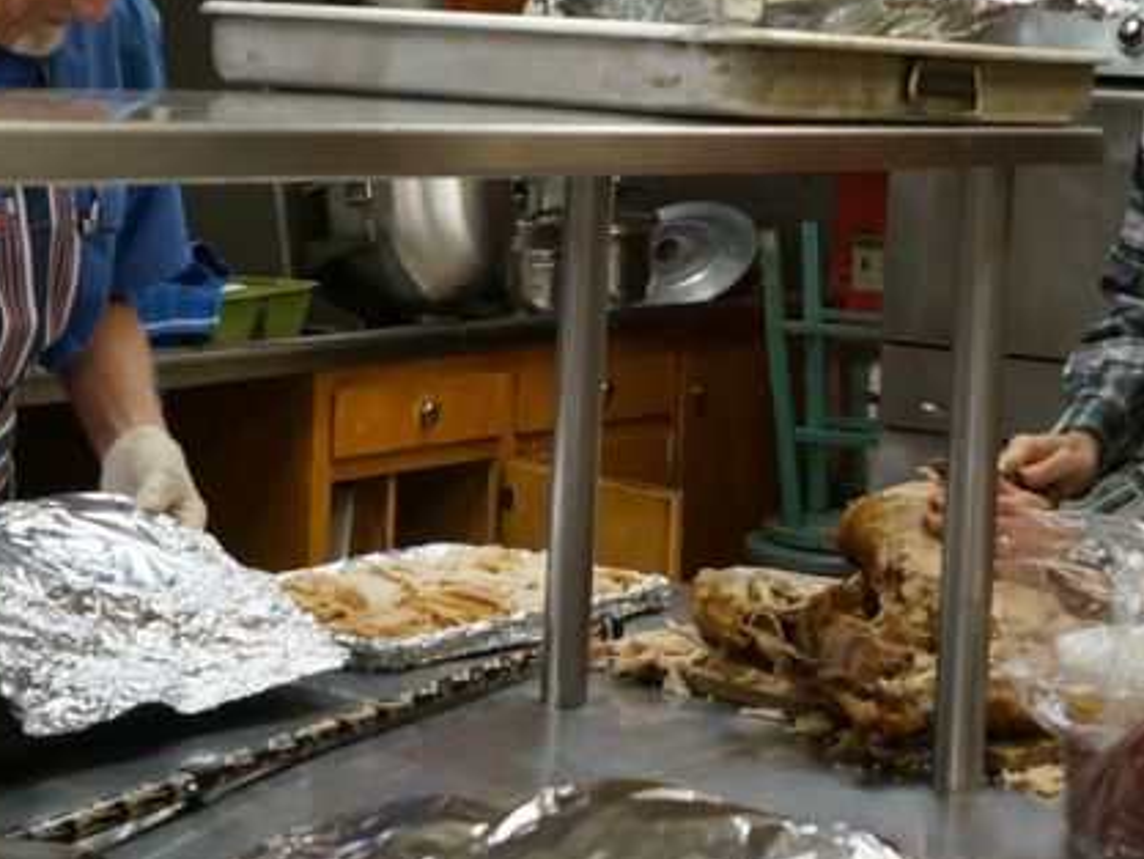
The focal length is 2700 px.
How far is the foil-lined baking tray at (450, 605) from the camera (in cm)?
238.3
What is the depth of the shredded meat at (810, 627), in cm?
216.0
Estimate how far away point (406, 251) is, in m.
4.602
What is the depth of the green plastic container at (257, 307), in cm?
432.8
